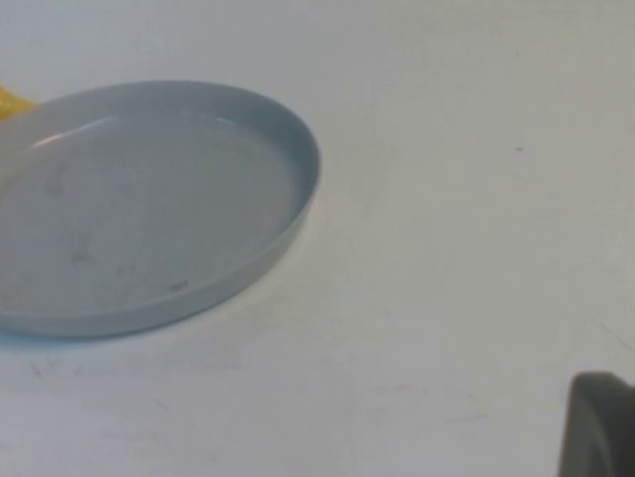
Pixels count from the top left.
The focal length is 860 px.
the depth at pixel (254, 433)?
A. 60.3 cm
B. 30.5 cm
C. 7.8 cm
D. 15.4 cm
B
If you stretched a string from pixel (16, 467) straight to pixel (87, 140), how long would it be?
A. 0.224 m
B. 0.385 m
A
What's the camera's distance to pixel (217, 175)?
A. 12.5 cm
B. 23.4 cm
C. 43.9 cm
C
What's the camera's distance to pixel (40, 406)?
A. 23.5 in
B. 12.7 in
B
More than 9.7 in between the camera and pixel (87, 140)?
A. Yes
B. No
A
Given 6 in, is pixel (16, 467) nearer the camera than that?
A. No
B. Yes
A
